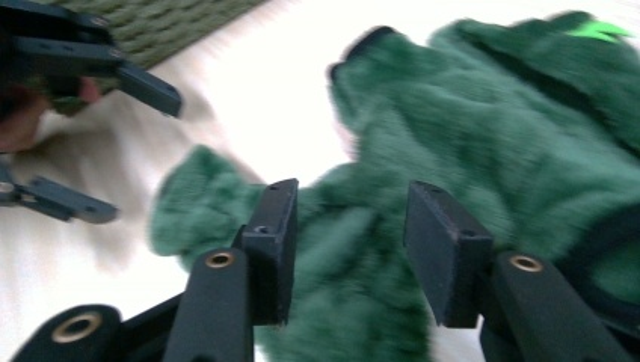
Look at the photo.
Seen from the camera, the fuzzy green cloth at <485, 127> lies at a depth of 136 millimeters.
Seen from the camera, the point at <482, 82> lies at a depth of 152 millimeters.
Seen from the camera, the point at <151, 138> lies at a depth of 242 millimeters.
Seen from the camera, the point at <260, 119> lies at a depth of 229 millimeters.
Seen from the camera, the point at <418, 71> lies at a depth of 165 millimeters.
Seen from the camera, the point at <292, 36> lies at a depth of 270 millimeters.
